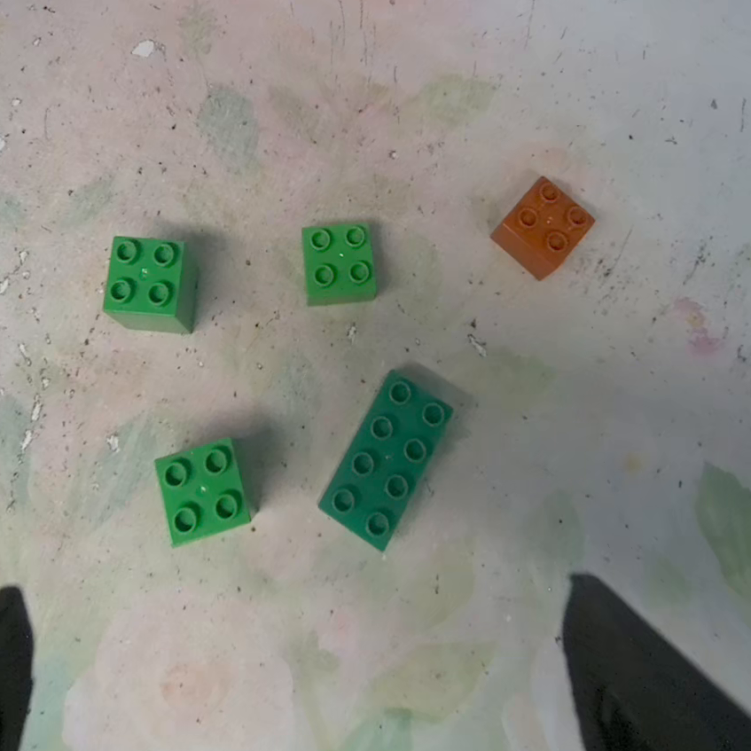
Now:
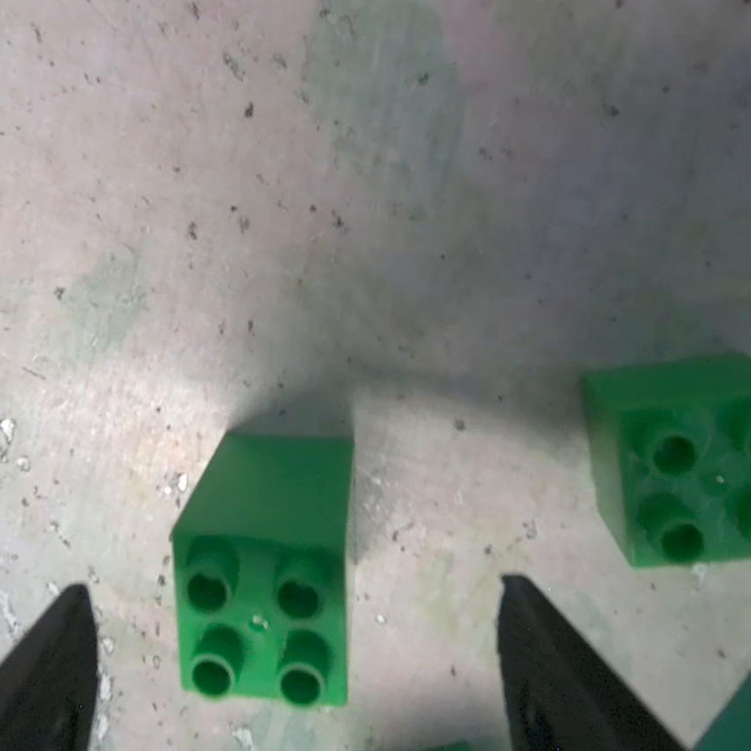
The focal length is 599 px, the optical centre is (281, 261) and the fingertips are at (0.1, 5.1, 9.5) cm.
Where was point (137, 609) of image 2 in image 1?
[68, 359]
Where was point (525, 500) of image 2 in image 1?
[275, 300]
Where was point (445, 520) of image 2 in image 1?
[237, 309]
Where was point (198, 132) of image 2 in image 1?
[150, 132]
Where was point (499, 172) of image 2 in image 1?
[271, 159]
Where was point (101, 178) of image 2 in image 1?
[103, 146]
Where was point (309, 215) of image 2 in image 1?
[192, 168]
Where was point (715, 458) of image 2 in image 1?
[341, 245]
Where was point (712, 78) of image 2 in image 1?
[349, 134]
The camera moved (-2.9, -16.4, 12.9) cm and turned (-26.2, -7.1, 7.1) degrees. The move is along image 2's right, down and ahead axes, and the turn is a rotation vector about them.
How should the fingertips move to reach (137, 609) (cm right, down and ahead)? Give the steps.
Same point in image 1: (68, 359)
Lens distortion: small
Without the rotation = (68, 359) rotated by (26.2, 7.1, -7.1) degrees = (142, 102)
Shift in y = 102 - 609 = -507 px
Pixels from centre = 102 - 261 = -159 px
Depth = (focal length * move down - pixels from centre * move ahead) / shift = (599 * (-16.4) - (-159) * 12.9) / (-507) = (-9823.6 - (-2051.1)) / (-507) = -7772.5 / (-507) = 15.3 cm
Right of the camera ~ -3.7 cm
Down from the camera ~ 8.3 cm
Offset = (right, down, depth) - fingertips = (-3.7, 8.3, 15.3) - (0.1, 5.1, 9.5) = (-3.8, 3.2, 5.8) cm
If I closed now, would that point be between the fingertips? no
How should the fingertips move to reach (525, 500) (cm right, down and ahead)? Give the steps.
Same point in image 1: (275, 300)
Lens distortion: small
Without the rotation = (275, 300) rotated by (26.2, 7.1, -7.1) degrees = (340, 8)
Shift in y = 8 - 500 = -492 px
Pixels from centre = 8 - 261 = -253 px
Depth = (focal length * move down - pixels from centre * move ahead) / shift = (599 * (-16.4) - (-253) * 12.9) / (-492) = (-9823.6 - (-3263.7)) / (-492) = -6559.9 / (-492) = 13.3 cm
Right of the camera ~ 5.4 cm
Down from the camera ~ 4.9 cm
Offset = (right, down, depth) - fingertips = (5.4, 4.9, 13.3) - (0.1, 5.1, 9.5) = (5.3, -0.2, 3.8) cm
If I closed now, would that point be between the fingertips? no
